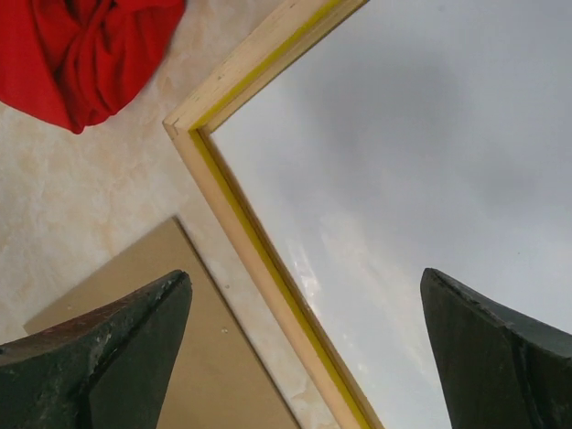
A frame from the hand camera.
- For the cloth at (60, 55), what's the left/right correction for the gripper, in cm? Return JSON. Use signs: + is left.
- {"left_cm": 13.3}
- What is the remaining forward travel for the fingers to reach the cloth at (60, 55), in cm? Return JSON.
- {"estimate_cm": 12.4}
